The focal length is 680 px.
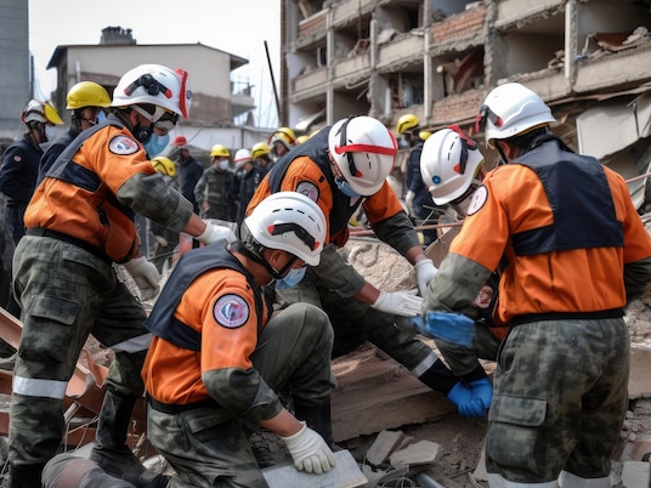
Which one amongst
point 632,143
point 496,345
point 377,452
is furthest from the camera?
point 632,143

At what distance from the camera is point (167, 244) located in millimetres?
10917

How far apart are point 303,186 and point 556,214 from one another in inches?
64.9

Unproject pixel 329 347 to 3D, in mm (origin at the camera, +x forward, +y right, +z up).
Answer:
(3404, 22, -516)

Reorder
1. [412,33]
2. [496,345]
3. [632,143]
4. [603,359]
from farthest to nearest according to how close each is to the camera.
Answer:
[412,33] > [632,143] > [496,345] > [603,359]

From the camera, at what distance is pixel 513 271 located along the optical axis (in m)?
2.82

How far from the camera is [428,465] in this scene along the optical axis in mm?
3683

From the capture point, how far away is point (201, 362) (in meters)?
2.76

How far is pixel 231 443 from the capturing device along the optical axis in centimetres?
288

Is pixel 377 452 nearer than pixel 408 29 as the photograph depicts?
Yes

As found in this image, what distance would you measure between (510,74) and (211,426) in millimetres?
15327

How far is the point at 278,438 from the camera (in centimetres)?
379

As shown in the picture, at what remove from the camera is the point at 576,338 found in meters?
2.64

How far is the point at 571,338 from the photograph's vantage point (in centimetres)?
265

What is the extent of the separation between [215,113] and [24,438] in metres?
27.5

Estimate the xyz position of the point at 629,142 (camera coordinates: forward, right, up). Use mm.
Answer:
(11517, 5180, 1727)

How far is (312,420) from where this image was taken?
11.4 ft

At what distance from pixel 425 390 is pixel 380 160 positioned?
1381mm

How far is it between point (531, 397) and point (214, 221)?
8.05ft

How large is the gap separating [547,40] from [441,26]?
3.04 metres

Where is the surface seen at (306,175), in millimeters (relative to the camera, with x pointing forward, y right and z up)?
(3948, -108, 395)

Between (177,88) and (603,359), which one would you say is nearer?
(603,359)

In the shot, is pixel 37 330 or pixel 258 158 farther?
pixel 258 158
